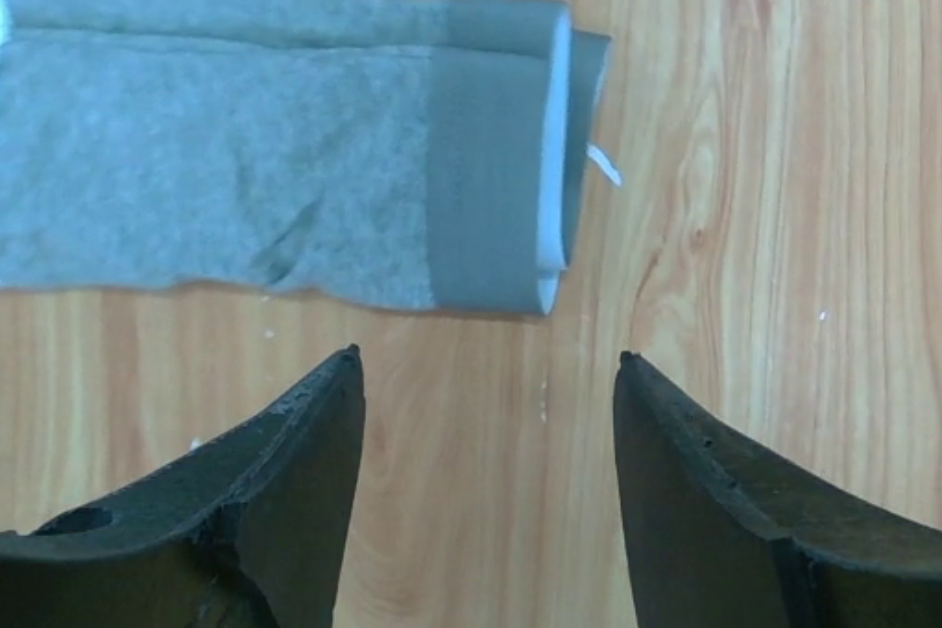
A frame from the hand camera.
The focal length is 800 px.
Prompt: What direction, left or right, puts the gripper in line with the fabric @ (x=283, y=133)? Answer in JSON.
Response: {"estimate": "left"}

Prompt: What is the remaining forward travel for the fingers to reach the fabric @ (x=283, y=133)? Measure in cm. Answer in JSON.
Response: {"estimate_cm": 8.9}

